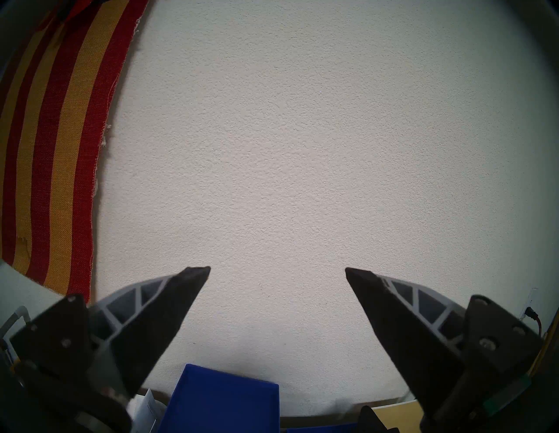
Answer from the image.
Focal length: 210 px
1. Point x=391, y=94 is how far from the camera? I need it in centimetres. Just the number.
28.3
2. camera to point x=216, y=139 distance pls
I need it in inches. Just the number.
10.7
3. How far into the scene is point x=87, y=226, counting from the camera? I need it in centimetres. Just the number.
26.5
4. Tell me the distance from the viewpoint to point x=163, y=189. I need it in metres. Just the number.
0.279
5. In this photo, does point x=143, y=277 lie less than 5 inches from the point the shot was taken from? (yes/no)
no
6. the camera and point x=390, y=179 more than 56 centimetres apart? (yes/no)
no
